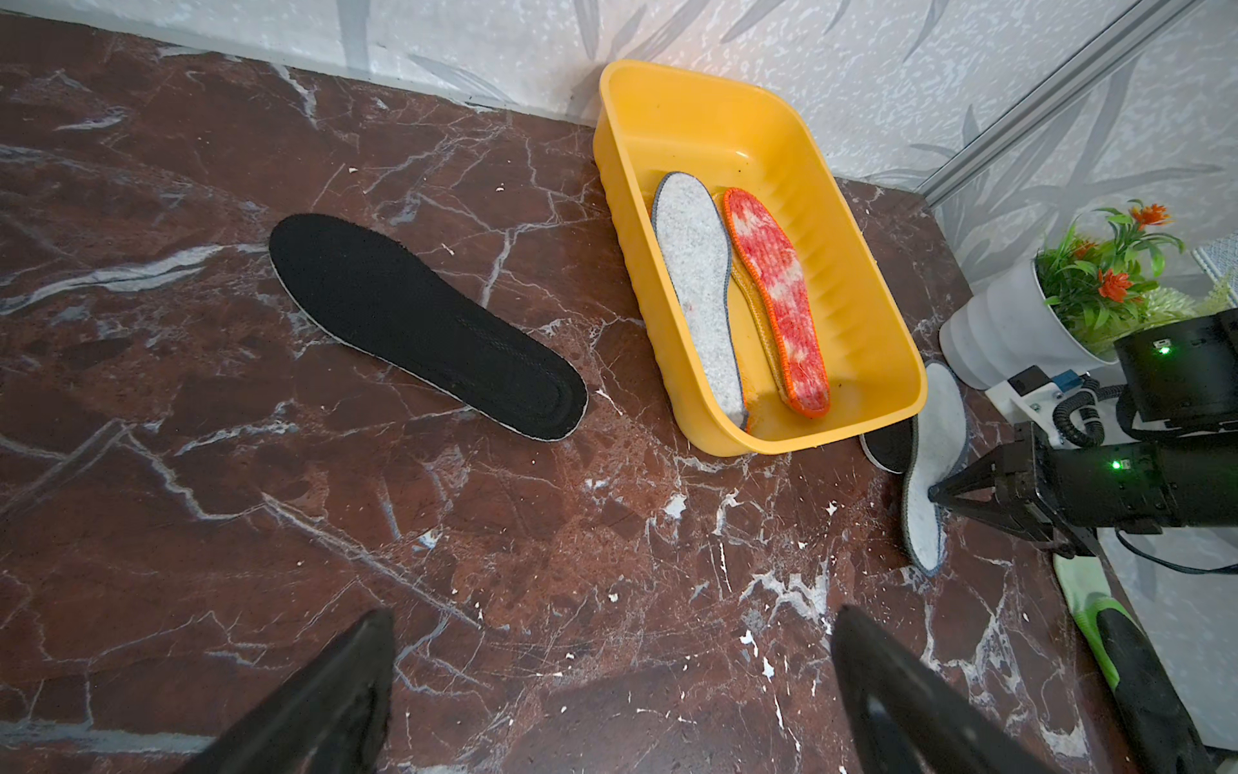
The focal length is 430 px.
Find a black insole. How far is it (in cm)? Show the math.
Position in the image: (421, 322)
Edges: (271, 231), (580, 421)
Span in pixels = √((580 - 271)² + (421 - 231)²) = 363 px
Actual span ≈ 23.8 cm
Distance = focal length × actual span / span in pixels = 430 × 23.8 / 363 = 28.2 cm
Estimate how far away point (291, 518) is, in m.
0.243
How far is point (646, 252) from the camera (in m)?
0.335
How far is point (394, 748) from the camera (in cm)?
22.4
